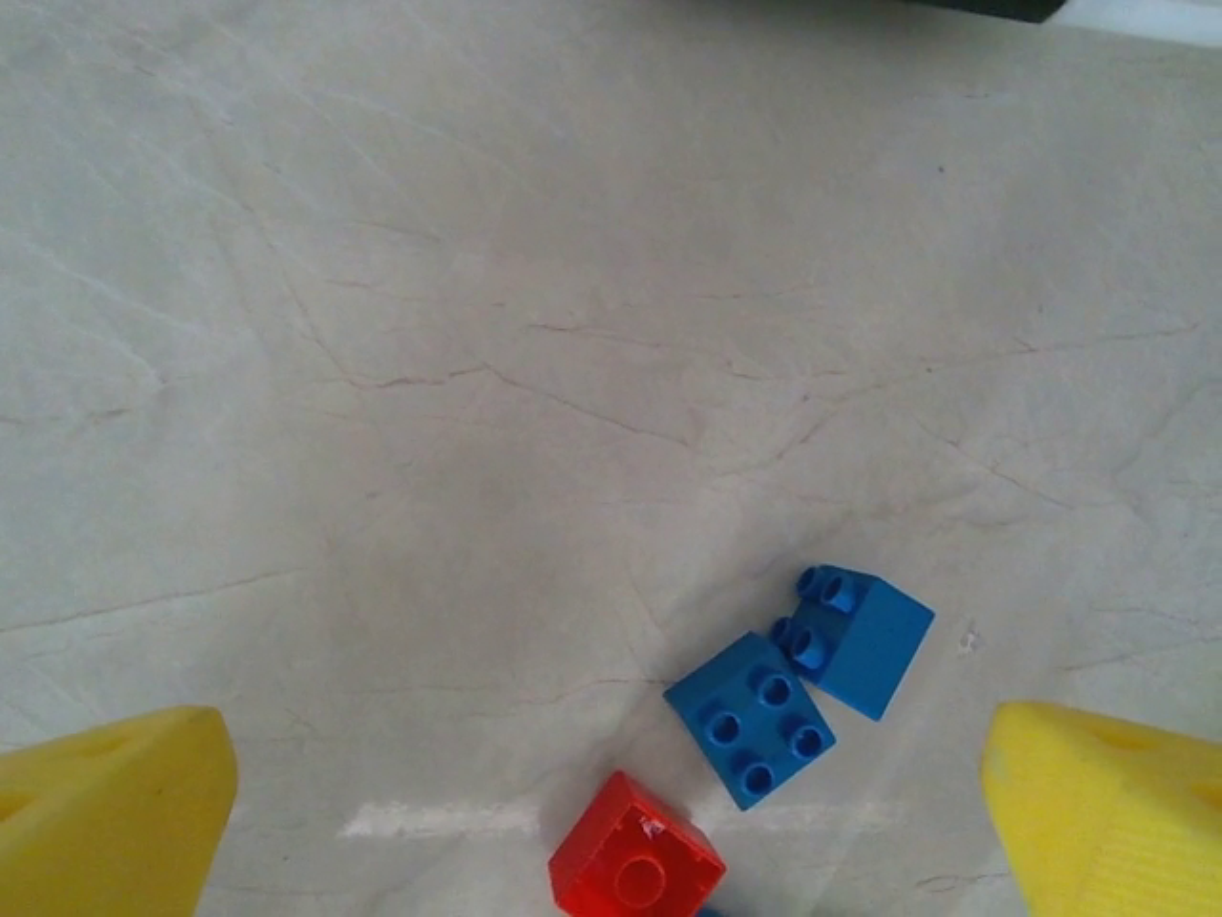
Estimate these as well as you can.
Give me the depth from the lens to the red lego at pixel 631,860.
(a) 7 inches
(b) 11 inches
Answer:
a
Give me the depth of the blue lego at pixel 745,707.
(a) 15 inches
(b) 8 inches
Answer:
b
